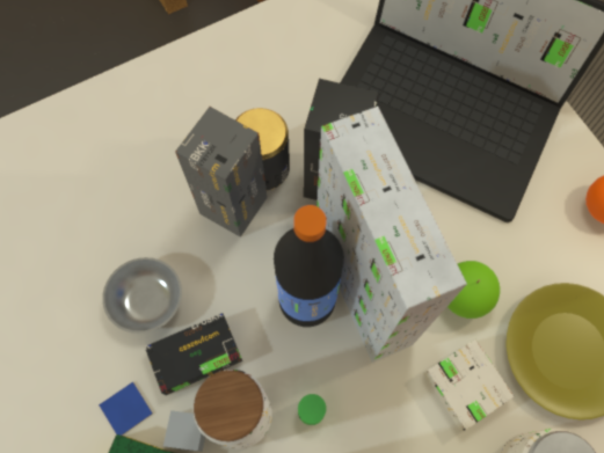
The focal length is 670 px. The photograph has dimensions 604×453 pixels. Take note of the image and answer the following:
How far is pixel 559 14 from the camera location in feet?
2.810

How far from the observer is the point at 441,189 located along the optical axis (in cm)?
93.7

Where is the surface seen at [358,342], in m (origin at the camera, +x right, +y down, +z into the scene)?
(0.075, 0.152, 0.874)

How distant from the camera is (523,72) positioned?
962 millimetres

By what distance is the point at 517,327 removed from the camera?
2.840ft

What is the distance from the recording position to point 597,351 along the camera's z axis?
86.4 centimetres

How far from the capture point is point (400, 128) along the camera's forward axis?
96.9 cm

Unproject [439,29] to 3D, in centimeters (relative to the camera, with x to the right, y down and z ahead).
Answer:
(20.5, -29.3, 97.5)

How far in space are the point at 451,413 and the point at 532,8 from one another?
0.542m

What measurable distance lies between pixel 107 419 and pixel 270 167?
1.222 ft

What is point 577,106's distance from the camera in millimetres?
1109

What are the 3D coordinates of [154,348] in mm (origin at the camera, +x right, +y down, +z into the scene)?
(-181, 150, 842)

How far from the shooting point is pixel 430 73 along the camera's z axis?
3.279 feet

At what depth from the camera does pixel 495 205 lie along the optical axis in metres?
0.927
